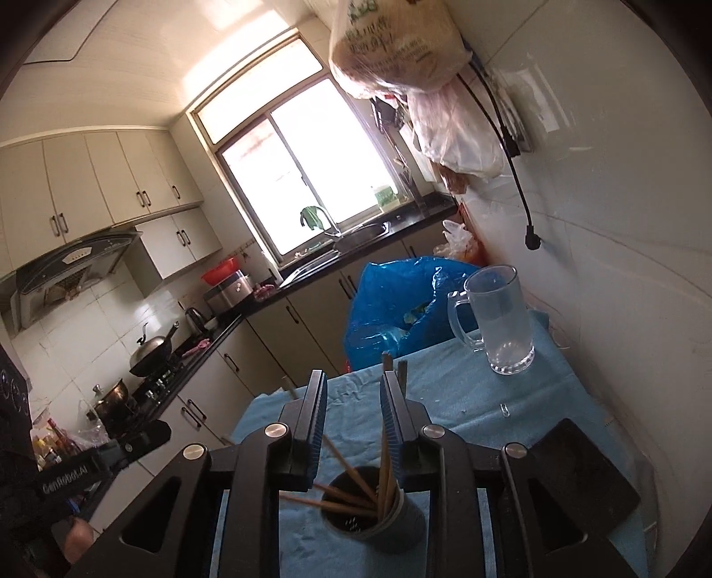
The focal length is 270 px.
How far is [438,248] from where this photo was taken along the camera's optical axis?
1199 mm

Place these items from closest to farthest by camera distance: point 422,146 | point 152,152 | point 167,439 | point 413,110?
1. point 167,439
2. point 413,110
3. point 422,146
4. point 152,152

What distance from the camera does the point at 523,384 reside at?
0.325 m

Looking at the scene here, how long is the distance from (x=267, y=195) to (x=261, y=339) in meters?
1.144

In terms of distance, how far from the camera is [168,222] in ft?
5.222

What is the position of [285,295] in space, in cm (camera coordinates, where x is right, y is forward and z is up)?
(-38.4, 158.7, 7.0)

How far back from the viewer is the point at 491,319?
1.108 feet

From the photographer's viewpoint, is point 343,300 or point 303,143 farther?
point 303,143

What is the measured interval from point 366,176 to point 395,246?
2.555ft

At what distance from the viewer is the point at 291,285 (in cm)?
156.7

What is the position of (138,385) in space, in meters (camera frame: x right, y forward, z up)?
(-1.309, 1.257, -0.482)

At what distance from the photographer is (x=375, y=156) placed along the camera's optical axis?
173.1 cm

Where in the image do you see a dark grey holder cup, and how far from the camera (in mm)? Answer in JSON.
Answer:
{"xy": [378, 516], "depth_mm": 213}

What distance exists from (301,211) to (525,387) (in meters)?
1.679

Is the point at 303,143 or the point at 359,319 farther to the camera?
the point at 303,143

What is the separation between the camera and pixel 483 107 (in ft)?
1.218

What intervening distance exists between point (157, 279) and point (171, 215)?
546 mm

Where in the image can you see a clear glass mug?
(503, 320)

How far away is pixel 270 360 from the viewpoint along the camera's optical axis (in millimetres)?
1773
